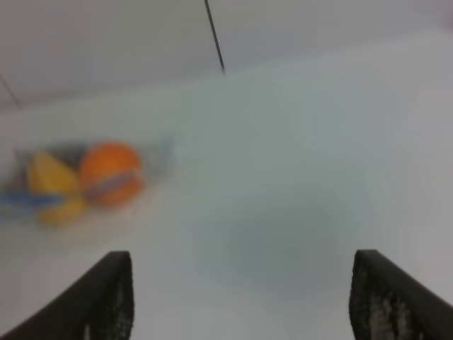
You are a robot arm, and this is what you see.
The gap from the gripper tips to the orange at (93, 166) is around 44.0 centimeters.
